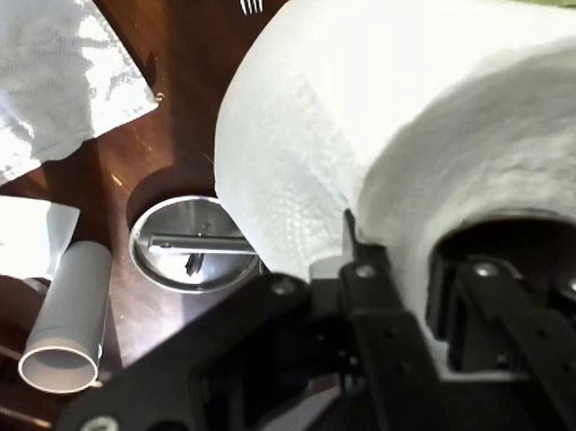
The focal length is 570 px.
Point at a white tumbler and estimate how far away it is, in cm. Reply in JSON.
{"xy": [58, 365], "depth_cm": 72.0}
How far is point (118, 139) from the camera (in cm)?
72.6
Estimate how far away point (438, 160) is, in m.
0.14
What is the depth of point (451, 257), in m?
0.14
